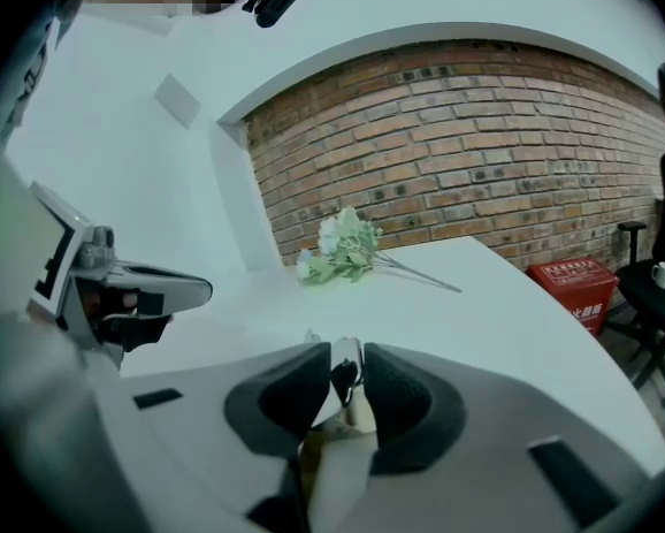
<question>Which of the spot at (379, 266) and the spot at (275, 112) is the camera farther from?
1: the spot at (379, 266) 2: the spot at (275, 112)</question>
<answer>2</answer>
<question>I need to know which is nearer the camera, the spot at (291, 286) or the spot at (259, 269).
1: the spot at (259, 269) 2: the spot at (291, 286)</question>
<answer>2</answer>
<question>What's the depth to the spot at (368, 164)?
1: 2.64 metres 2: 0.55 metres 3: 1.21 metres</question>
<answer>2</answer>
<question>Need to know the nearer one: the spot at (414, 101) or the spot at (222, 313).
1: the spot at (222, 313) 2: the spot at (414, 101)</question>
<answer>1</answer>
<question>Give the 3D distance separating the spot at (368, 164) and the spot at (379, 266).
1: 1.00 metres 2: 0.28 metres 3: 0.66 metres 4: 0.43 metres</question>
<answer>4</answer>
<question>Work out how far the spot at (275, 112) is from the spot at (291, 286).
1: 0.35 metres 2: 0.75 metres</question>
<answer>2</answer>
